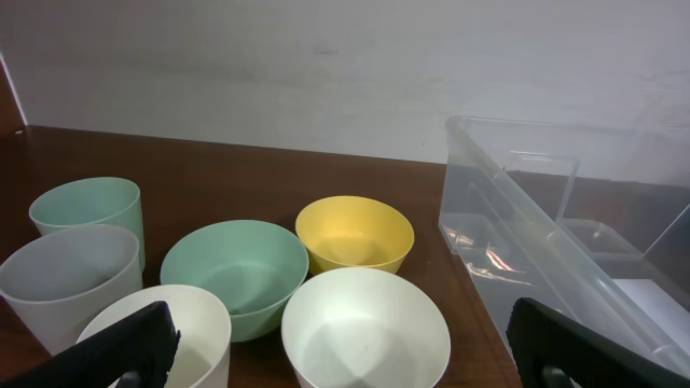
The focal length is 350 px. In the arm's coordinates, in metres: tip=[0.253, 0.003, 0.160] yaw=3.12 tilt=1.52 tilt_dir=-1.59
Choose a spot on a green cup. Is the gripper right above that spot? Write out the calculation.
Green cup: at (92, 201)
Spot straight below the gripper: below the picture
Error right in the picture ≈ -0.217 m
Error up in the picture ≈ 0.199 m
Picture right, in the arm's axes = (cos(yaw), sin(yaw)) = (cos(3.12), sin(3.12)) = (-1.000, 0.022)
Picture up, in the arm's axes = (-sin(yaw), cos(yaw)) = (-0.022, -1.000)
Move = error right × picture right + error up × picture up = -0.217 × (-1.000, 0.022) + 0.199 × (-0.022, -1.000) = (0.213, -0.204) m
Target = tip + move = (0.253, 0.003) + (0.213, -0.204) = (0.466, -0.201) m
Distance to move = √(0.213² + (-0.204)²) = 0.295 m
Lined up (within 0.02 m)? 0.295 ≥ 0.02, so no
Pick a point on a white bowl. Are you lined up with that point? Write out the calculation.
White bowl: at (368, 337)
Spot straight below the gripper: below the picture
Error right in the picture ≈ 0.035 m
Error up in the picture ≈ 0.127 m
Picture right, in the arm's axes = (cos(yaw), sin(yaw)) = (cos(3.12), sin(3.12)) = (-1.000, 0.022)
Picture up, in the arm's axes = (-sin(yaw), cos(yaw)) = (-0.022, -1.000)
Move = error right × picture right + error up × picture up = 0.035 × (-1.000, 0.022) + 0.127 × (-0.022, -1.000) = (-0.038, -0.126) m
Target = tip + move = (0.253, 0.003) + (-0.038, -0.126) = (0.215, -0.123) m
Distance to move = √((-0.038)² + (-0.126)²) = 0.132 m
Lined up (within 0.02 m)? 0.132 ≥ 0.02, so no
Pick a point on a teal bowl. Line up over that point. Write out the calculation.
Teal bowl: at (240, 259)
Spot straight below the gripper: below the picture
Error right in the picture ≈ -0.089 m
Error up in the picture ≈ 0.205 m
Picture right, in the arm's axes = (cos(yaw), sin(yaw)) = (cos(3.12), sin(3.12)) = (-1.000, 0.022)
Picture up, in the arm's axes = (-sin(yaw), cos(yaw)) = (-0.022, -1.000)
Move = error right × picture right + error up × picture up = -0.089 × (-1.000, 0.022) + 0.205 × (-0.022, -1.000) = (0.084, -0.207) m
Target = tip + move = (0.253, 0.003) + (0.084, -0.207) = (0.337, -0.204) m
Distance to move = √(0.084² + (-0.207)²) = 0.223 m
Lined up already (within 0.02 m)? 0.223 ≥ 0.02, so no
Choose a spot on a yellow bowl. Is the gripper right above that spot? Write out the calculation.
Yellow bowl: at (356, 233)
Spot straight below the gripper: below the picture
Error right in the picture ≈ 0.027 m
Error up in the picture ≈ 0.269 m
Picture right, in the arm's axes = (cos(yaw), sin(yaw)) = (cos(3.12), sin(3.12)) = (-1.000, 0.022)
Picture up, in the arm's axes = (-sin(yaw), cos(yaw)) = (-0.022, -1.000)
Move = error right × picture right + error up × picture up = 0.027 × (-1.000, 0.022) + 0.269 × (-0.022, -1.000) = (-0.033, -0.268) m
Target = tip + move = (0.253, 0.003) + (-0.033, -0.268) = (0.220, -0.265) m
Distance to move = √((-0.033)² + (-0.268)²) = 0.270 m
Lined up (within 0.02 m)? 0.270 ≥ 0.02, so no
